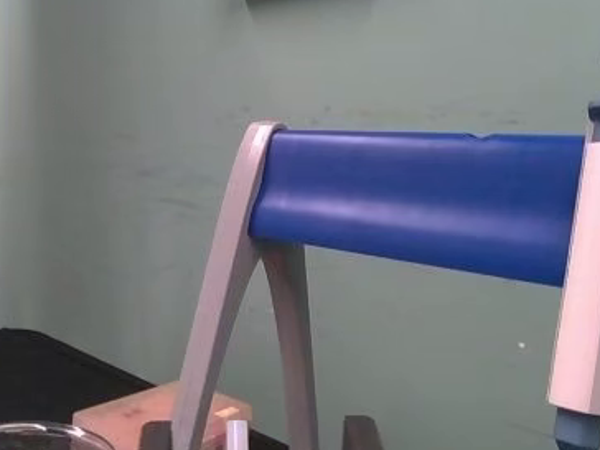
Tell me the distance from the viewpoint to point (27,305).
1. 145.7 cm 2. 39.7 cm 3. 76.1 cm
Answer: 1.
I want to know how far point (246,238) is from point (422,177).
1. 2.6 cm 2. 11.3 cm 3. 23.9 cm 4. 5.4 cm
Answer: 2.
If I'm looking through this camera, how far away is point (119,305)?
1. 41.8 cm 2. 203.1 cm 3. 70.8 cm 4. 119.9 cm
Answer: 4.
Tell me the distance from the viewpoint to point (282,434).
1. 173.6 cm 2. 94.9 cm
Answer: 2.
I'm checking: point (422,177) further than 50 cm from the camera?
1. No 2. Yes
Answer: 1.
Point (407,330) and point (246,238): which is further from the camera?
1. point (246,238) 2. point (407,330)
Answer: 2.
Find the depth of point (81,98).
1. 87.6 cm 2. 172.0 cm 3. 122.8 cm
Answer: 3.
